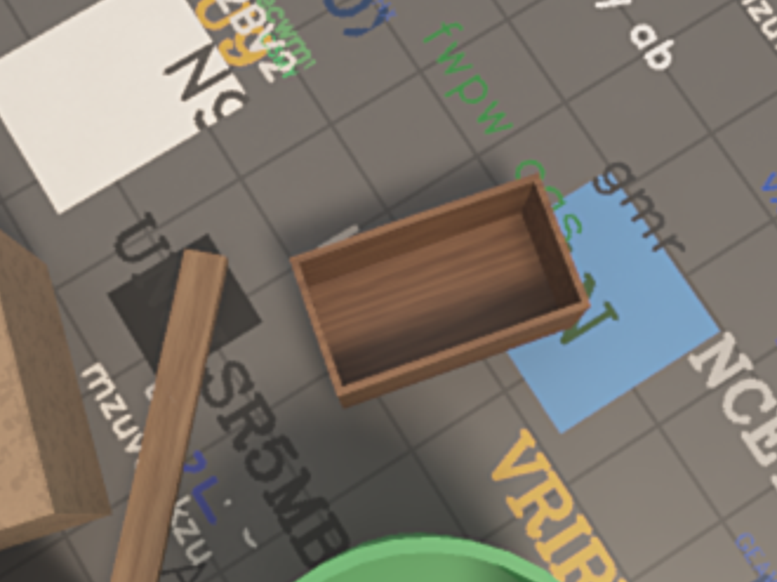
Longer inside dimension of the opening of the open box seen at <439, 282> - 68 millimetres
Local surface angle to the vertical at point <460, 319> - 90°
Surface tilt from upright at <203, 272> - 90°
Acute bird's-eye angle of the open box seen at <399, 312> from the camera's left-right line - 20°
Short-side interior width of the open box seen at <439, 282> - 36 millimetres
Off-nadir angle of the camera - 12°
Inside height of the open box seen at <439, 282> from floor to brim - 32 millimetres
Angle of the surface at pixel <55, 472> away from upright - 1°
